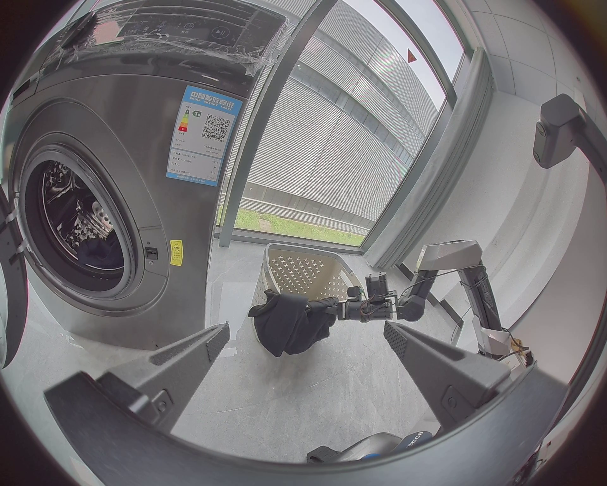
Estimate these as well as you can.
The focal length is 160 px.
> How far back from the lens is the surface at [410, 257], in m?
I'd estimate 1.843 m.
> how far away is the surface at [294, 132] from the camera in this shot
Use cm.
Roughly 83.3 cm.
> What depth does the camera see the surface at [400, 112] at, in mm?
957 mm, roughly.
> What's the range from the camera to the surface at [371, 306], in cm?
39.2 cm, roughly.
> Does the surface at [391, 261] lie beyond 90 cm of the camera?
Yes.
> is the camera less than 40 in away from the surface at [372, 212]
No.
